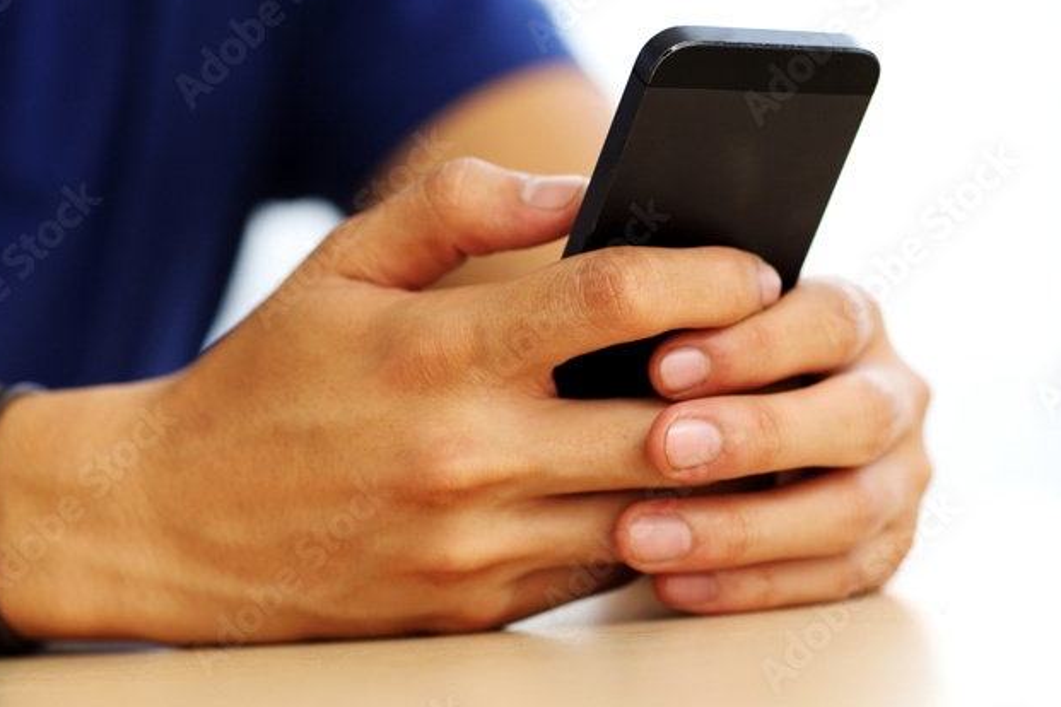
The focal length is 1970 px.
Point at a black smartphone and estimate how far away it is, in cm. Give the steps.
Position in the image: (718, 161)
Endpoints: (554, 383), (820, 35)
Apparent span = sqrt((820 - 554)**2 + (383 - 35)**2) = 438 px
Physical span ~ 10.5 cm
Depth = focal length * physical span / apparent span = 1970 * 10.5 / 438 = 47.2 cm
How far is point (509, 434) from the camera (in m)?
0.478
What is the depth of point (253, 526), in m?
0.484
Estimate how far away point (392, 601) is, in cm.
48.6
